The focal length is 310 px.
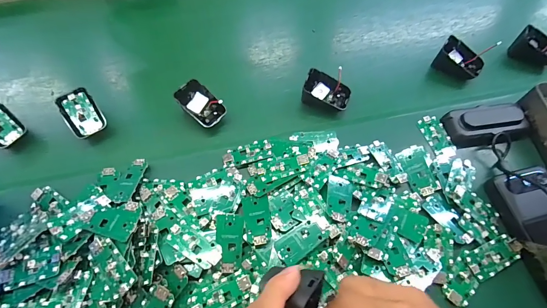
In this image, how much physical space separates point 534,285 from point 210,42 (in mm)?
599

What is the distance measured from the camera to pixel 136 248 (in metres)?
0.329

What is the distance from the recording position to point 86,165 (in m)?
0.415

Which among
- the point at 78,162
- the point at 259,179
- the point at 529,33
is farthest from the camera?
the point at 529,33

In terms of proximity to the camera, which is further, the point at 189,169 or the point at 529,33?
the point at 529,33

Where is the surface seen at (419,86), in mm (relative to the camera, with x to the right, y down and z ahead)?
(238, -109, 499)

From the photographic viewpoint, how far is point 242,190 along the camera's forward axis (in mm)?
380

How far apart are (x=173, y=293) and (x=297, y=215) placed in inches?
6.13

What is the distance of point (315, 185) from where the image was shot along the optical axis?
1.223 feet

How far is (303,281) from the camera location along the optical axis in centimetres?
21.2

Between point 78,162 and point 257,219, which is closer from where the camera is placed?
point 257,219

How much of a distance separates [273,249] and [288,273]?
0.137 meters

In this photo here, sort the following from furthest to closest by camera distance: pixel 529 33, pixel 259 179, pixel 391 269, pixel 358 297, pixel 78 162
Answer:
pixel 529 33 > pixel 78 162 > pixel 259 179 > pixel 391 269 > pixel 358 297

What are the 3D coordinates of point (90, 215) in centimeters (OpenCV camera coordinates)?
(-20.2, 6.8, 34.0)

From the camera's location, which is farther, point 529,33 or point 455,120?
point 529,33

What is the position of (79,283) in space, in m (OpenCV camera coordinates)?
(-0.195, 0.130, 0.310)

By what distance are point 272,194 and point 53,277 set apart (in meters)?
0.237

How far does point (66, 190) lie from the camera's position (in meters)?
0.386

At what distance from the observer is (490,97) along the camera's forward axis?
455mm

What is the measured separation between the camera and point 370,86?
488 mm

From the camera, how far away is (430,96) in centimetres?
49.3

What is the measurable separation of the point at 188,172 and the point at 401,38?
420 mm

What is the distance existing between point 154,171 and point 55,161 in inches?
5.85
